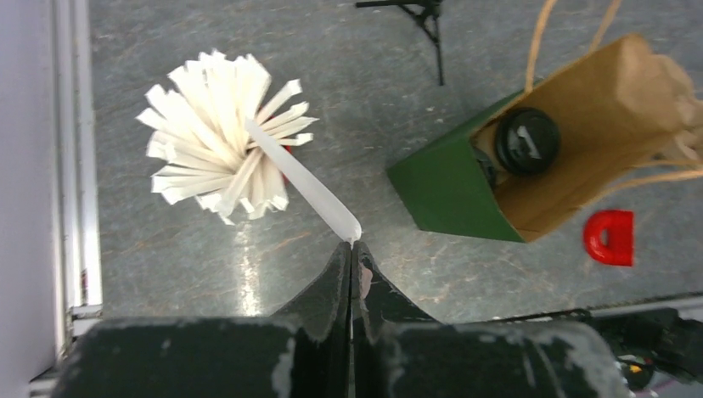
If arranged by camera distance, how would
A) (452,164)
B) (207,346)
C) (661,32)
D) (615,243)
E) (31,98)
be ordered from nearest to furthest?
(207,346) → (452,164) → (31,98) → (615,243) → (661,32)

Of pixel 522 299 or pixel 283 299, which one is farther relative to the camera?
pixel 522 299

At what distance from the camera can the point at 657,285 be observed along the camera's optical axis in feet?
2.127

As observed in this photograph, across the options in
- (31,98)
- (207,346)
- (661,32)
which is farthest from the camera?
(661,32)

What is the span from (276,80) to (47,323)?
0.478 metres

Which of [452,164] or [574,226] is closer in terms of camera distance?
[452,164]

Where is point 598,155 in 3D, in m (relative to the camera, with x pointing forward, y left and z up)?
(0.415, -0.284, 0.050)

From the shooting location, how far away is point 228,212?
33.4 centimetres

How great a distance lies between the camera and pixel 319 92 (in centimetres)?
56.9

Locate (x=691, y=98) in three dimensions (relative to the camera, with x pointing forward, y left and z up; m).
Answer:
(0.370, -0.349, 0.103)

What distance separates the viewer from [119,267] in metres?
0.510

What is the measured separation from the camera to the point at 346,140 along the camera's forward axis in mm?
571

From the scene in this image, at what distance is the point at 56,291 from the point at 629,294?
92.2 centimetres

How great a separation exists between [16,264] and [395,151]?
53.4 centimetres

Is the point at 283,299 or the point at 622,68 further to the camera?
the point at 283,299

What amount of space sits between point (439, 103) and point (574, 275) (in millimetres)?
376

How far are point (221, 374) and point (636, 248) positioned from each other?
81.0cm

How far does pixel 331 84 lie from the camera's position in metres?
0.573

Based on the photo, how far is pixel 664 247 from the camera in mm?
655

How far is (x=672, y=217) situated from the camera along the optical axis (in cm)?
66.1

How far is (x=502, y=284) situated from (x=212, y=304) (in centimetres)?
45.4

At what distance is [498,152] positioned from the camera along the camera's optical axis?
1.551 ft

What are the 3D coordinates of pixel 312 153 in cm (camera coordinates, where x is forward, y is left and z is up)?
(56.2, 5.9, 7.0)
